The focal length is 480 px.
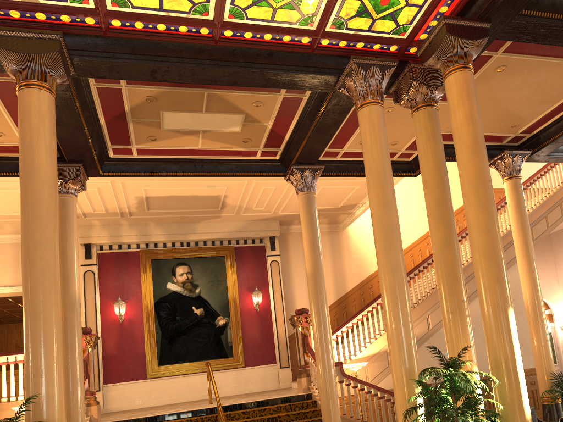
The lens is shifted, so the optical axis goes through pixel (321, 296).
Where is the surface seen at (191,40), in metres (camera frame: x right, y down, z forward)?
(-1.60, -3.10, 5.79)

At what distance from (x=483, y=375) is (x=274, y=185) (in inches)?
300

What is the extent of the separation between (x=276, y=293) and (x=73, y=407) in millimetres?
6995

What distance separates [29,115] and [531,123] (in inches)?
333

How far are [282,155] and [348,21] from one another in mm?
3652

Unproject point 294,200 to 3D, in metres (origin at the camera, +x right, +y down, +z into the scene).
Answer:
(-0.66, -2.47, 12.36)

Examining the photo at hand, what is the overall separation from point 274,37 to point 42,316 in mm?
4227

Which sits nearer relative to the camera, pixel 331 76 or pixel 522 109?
pixel 331 76

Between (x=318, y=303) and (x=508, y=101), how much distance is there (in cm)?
486

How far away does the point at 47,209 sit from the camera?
4.91 meters

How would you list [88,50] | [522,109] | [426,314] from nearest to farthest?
[88,50], [522,109], [426,314]

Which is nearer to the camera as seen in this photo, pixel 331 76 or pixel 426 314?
pixel 331 76

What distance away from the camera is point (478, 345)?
11.4 m

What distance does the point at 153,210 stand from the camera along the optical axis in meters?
11.8

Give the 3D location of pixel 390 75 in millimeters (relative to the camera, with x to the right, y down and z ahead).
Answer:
(898, -2921, 6328)

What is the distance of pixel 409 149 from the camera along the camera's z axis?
32.2 feet

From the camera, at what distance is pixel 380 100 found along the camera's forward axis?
20.6 ft

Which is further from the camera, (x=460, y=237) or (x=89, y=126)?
(x=460, y=237)

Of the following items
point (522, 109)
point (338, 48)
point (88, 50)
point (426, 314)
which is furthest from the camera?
point (426, 314)

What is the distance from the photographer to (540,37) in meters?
6.18

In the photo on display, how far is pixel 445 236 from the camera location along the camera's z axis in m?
6.24

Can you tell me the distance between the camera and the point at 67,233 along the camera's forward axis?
7.87m

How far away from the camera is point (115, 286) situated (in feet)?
41.3
